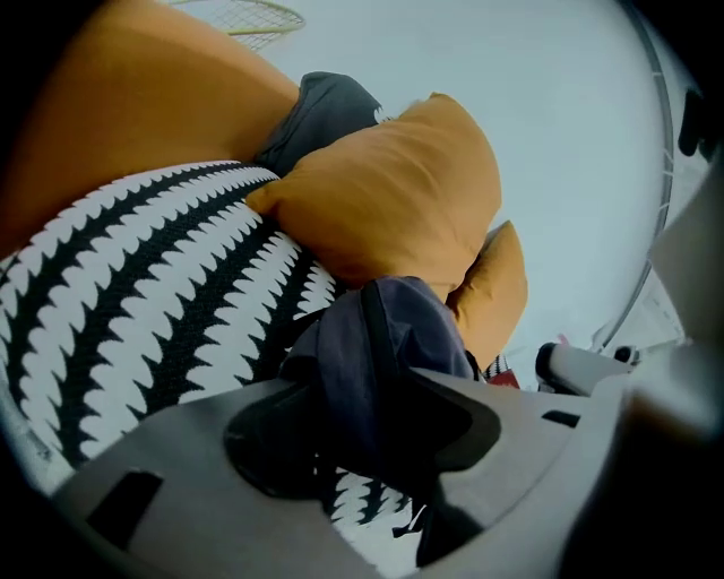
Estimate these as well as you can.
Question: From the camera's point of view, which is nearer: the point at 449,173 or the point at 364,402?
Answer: the point at 364,402

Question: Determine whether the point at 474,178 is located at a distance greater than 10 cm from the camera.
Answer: yes

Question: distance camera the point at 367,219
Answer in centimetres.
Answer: roughly 20.2 cm

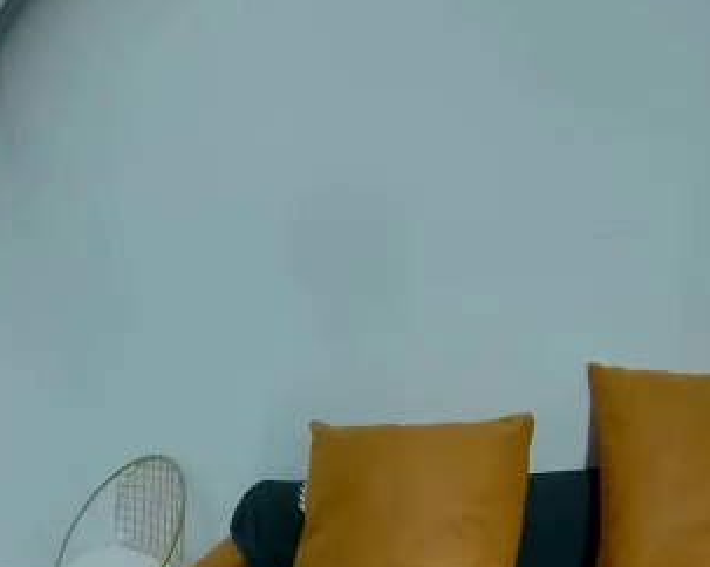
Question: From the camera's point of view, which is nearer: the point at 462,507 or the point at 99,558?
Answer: the point at 462,507

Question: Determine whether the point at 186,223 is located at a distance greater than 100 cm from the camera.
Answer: no

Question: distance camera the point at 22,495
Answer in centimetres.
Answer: roughly 69.1 cm

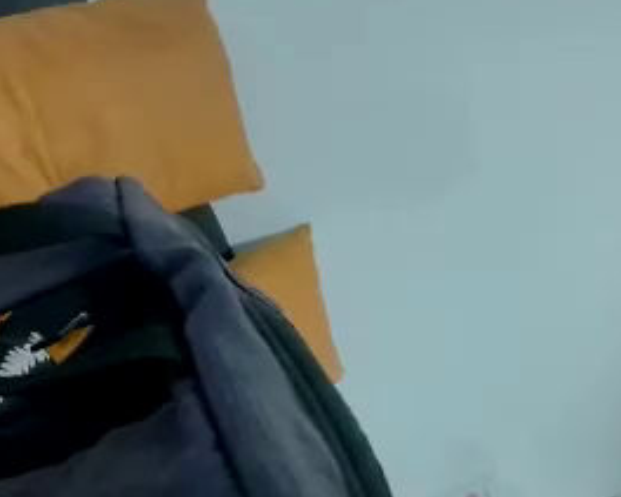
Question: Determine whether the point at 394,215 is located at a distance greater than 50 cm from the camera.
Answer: yes

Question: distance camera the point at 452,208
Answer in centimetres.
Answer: roughly 77.7 cm

